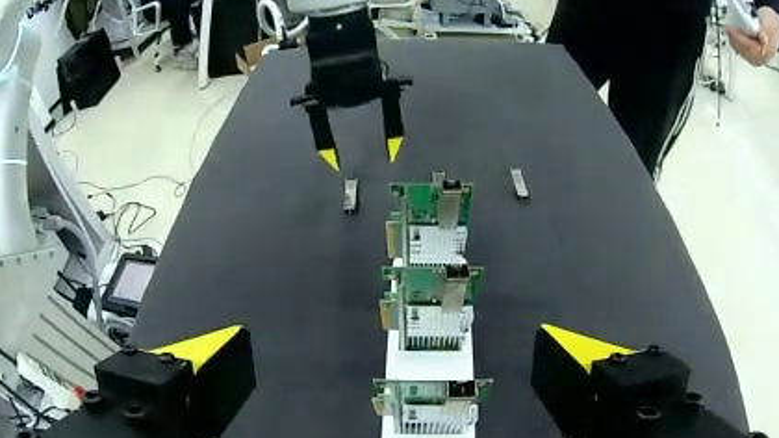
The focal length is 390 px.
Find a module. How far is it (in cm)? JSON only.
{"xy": [425, 305], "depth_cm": 26.8}
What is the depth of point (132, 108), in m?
2.19
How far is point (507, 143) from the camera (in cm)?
55.6
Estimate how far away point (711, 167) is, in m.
1.64
